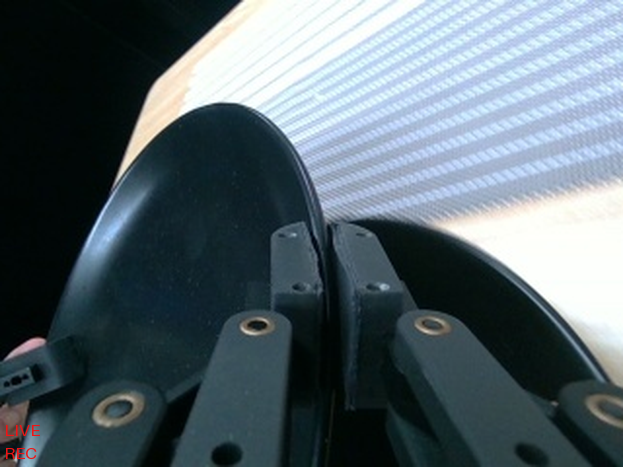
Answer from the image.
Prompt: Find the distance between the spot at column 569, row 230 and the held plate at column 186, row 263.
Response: 149 millimetres

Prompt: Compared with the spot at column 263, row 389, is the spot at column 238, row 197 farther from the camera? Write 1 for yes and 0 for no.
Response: 1

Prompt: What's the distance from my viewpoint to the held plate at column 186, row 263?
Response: 183 millimetres

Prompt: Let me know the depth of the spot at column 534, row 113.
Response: 180 millimetres

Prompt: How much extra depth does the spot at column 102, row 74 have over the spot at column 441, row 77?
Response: 965 millimetres

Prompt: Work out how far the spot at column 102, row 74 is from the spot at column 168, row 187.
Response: 1215 millimetres

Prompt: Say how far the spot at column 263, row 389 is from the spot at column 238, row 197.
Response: 117 millimetres

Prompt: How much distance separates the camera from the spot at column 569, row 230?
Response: 153 millimetres

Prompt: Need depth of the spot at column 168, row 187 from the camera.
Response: 196 millimetres

